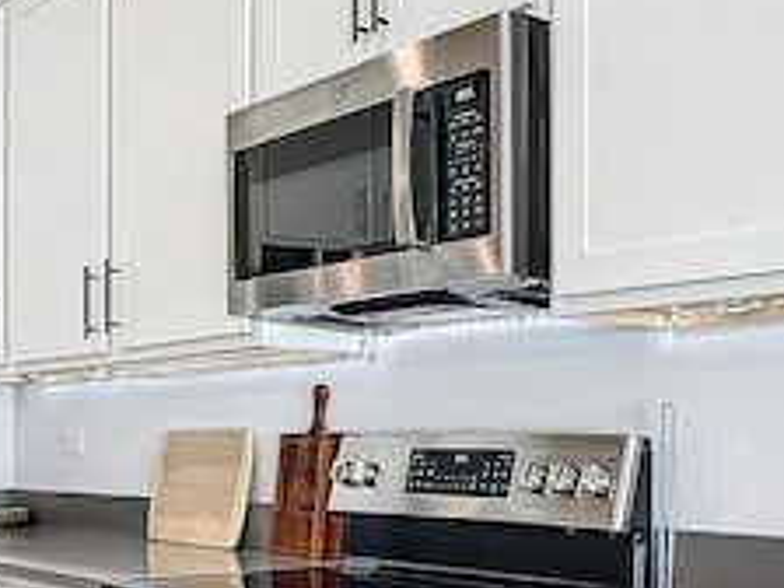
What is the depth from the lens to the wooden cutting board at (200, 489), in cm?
311.6
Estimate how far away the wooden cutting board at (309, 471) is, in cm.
279.5
